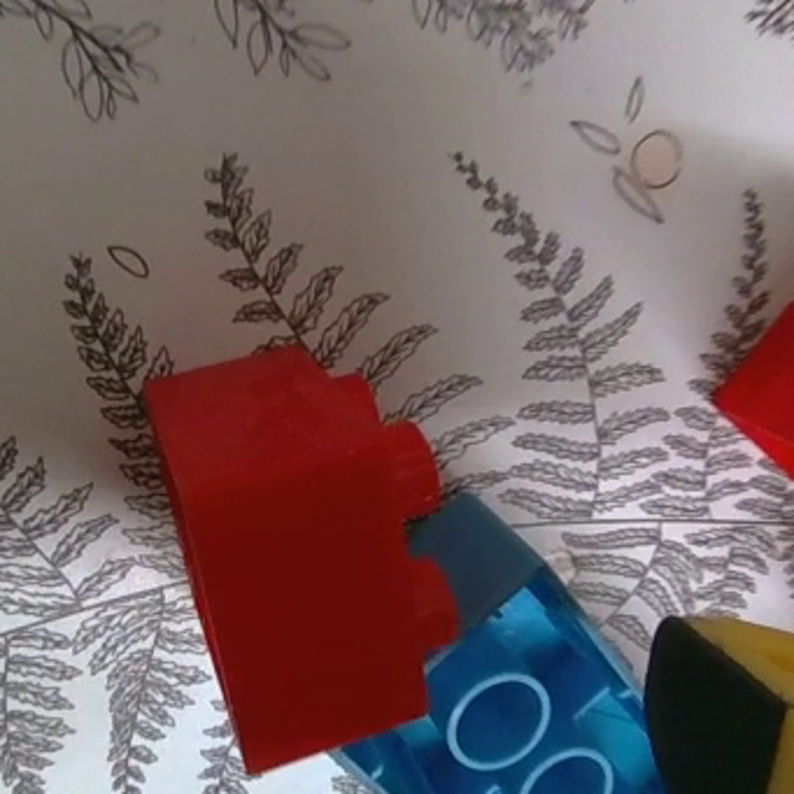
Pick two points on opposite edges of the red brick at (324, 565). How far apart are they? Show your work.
Actual size ≈ 4.3 cm
Edges: (265, 351), (371, 737)
Size in pixels = sqrt((371 - 265)^2 + (737 - 351)^2) = 400 px
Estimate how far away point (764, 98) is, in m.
0.118
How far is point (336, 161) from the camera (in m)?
0.106
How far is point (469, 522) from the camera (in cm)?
11.6
